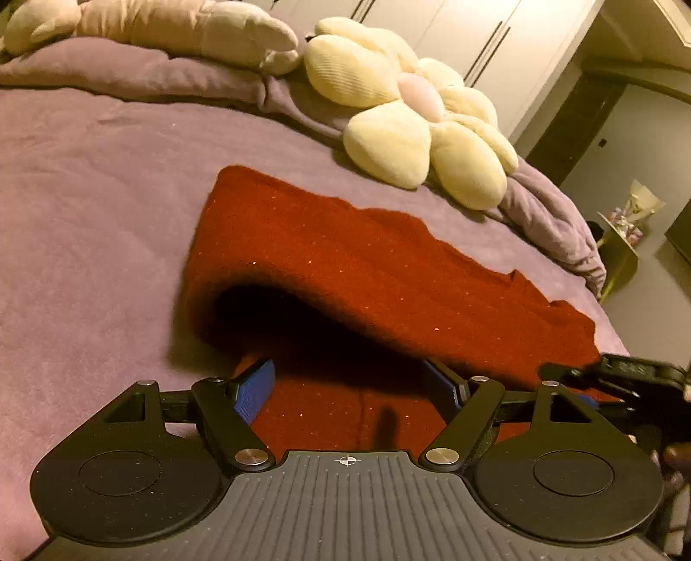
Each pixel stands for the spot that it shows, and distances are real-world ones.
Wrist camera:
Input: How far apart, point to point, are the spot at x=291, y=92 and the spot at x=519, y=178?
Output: 554 mm.
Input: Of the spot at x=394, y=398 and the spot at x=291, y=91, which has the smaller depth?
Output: The spot at x=394, y=398.
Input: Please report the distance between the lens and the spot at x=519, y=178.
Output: 672 mm.
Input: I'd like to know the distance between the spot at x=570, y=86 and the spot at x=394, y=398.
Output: 4274 mm.
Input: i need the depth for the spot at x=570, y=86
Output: 2562 mm.
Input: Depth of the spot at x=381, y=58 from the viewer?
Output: 517 mm.
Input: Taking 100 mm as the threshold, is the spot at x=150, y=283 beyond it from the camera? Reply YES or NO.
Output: YES.
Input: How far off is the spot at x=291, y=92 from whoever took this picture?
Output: 480 mm.
